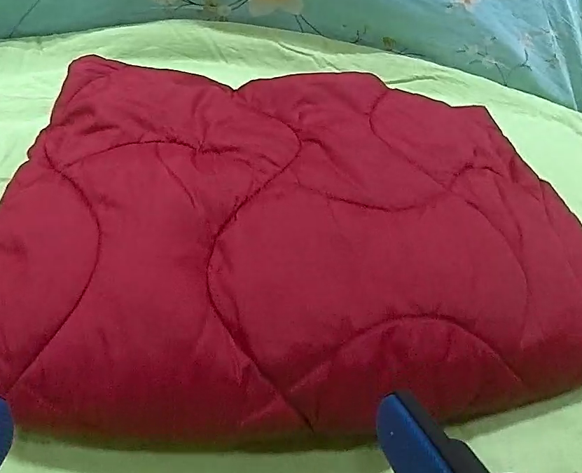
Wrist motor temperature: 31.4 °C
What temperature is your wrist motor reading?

31.4 °C

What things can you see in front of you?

I can see a folded quilted item, a plain sheet beneath it, a floral fabric behind it, and parts of my gripper at the bottom edge.

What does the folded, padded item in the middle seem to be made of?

Quilted fabric with soft padding

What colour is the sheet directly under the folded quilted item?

The sheet is pale green.

Depth check: which is nearer the camera, the spot at [15, 5] or the red quilted garment seen at [279, 260]?

the red quilted garment seen at [279, 260]

